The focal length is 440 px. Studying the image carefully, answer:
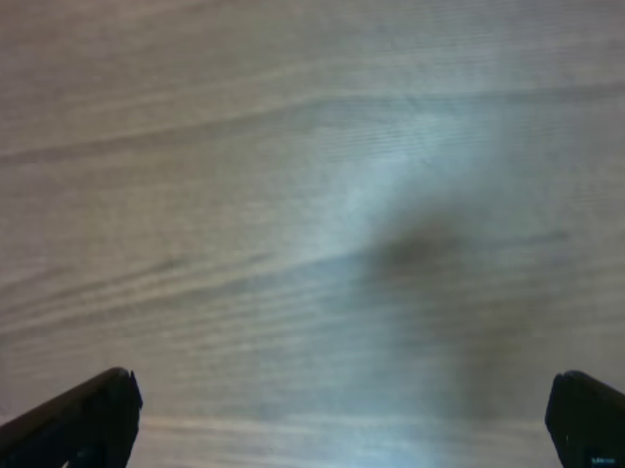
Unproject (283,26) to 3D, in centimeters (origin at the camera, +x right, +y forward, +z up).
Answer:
(-1.9, 30.0, 14.1)

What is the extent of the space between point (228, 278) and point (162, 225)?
0.063 m

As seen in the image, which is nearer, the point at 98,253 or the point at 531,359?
the point at 531,359

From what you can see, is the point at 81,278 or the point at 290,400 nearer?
the point at 290,400

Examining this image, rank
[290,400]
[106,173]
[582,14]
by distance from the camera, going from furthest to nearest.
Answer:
1. [106,173]
2. [290,400]
3. [582,14]

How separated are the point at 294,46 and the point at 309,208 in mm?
110

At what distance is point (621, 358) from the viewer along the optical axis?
262 mm

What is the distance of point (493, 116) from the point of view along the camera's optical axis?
10.69 inches

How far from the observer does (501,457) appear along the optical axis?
0.284 meters

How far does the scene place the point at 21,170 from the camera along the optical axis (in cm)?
35.8

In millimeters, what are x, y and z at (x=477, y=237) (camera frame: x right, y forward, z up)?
(107, 279, -2)

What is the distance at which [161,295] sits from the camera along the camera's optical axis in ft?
1.102

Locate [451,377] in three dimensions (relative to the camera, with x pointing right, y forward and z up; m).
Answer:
(0.093, 0.289, -0.096)

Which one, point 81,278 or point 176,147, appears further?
point 81,278

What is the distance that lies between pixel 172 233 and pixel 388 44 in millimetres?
201

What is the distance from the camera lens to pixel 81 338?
0.355 meters

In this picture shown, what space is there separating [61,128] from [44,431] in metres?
0.333

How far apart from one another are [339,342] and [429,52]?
0.202 metres

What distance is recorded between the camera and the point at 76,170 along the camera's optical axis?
0.346 meters

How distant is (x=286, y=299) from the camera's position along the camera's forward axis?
31.3cm

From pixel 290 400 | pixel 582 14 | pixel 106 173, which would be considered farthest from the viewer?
pixel 106 173

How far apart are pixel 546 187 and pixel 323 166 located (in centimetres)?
14.4

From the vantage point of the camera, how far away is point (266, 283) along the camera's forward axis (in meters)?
0.315
